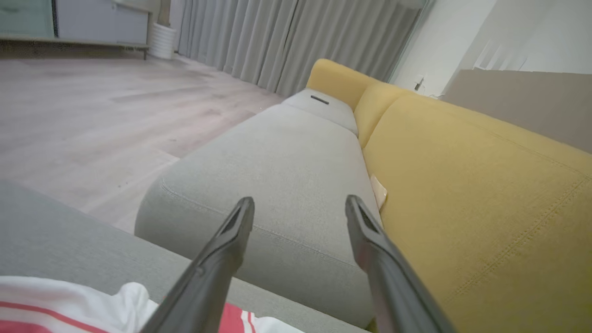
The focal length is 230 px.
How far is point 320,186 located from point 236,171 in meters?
0.22

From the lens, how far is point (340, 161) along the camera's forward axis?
824mm

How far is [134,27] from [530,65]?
10.273ft

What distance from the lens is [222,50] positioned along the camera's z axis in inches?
129.40

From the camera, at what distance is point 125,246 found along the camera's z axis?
0.944ft

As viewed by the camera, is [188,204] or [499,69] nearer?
[188,204]

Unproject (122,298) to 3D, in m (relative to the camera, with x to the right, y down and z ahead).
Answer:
(-0.148, 0.097, 0.190)

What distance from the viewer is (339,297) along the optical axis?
456 millimetres

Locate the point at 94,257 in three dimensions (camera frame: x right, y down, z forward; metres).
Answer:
(-0.233, 0.083, 0.254)

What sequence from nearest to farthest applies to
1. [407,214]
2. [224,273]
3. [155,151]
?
[224,273], [407,214], [155,151]

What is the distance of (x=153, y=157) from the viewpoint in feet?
3.49

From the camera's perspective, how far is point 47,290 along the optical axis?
0.16m

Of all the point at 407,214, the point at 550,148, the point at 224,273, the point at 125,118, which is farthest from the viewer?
the point at 125,118

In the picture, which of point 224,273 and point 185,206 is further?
point 185,206

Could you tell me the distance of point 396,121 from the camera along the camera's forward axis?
101.9cm

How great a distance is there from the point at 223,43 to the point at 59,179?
3.20 metres

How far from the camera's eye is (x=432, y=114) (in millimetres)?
754

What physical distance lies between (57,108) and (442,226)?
173.2 centimetres

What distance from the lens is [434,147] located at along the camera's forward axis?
605 mm

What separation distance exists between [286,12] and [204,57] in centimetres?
136.2

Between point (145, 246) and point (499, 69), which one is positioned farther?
point (499, 69)

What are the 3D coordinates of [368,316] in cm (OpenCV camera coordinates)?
(14.9, 27.1, 46.6)

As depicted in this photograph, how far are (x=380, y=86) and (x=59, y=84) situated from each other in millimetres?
2151
